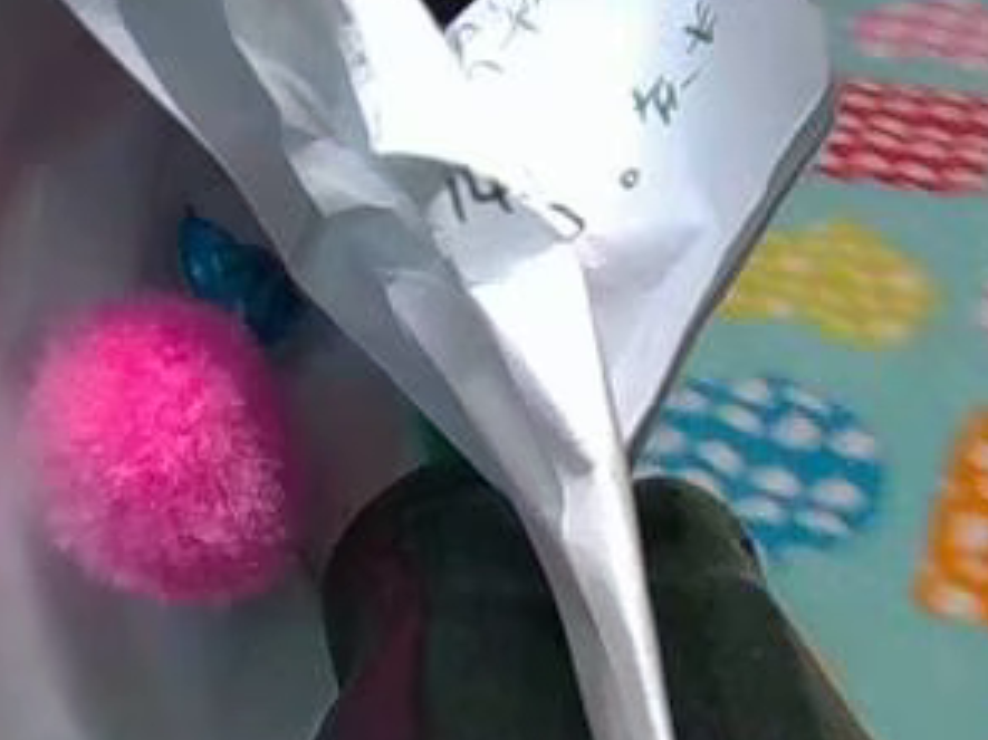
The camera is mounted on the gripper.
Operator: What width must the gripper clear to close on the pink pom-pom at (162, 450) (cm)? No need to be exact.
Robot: 2 cm
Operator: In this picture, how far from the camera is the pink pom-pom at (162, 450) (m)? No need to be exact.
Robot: 0.10 m
